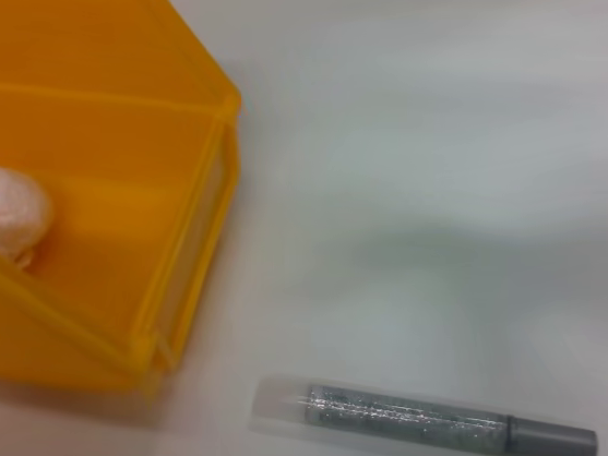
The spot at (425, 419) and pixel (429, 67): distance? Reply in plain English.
Looks like 8.9 in.
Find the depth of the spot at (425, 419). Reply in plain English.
I'd estimate 10.7 in.
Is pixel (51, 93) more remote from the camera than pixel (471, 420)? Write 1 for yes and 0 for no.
1
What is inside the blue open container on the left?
The open container is actually yellow-orange, and a pale rounded object is partly visible inside it.
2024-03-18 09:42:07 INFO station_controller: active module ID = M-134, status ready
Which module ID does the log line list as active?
M-134
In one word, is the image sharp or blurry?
Blurry
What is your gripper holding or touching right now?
No gripper is visible in the photo, so nothing can be seen being held or touched.
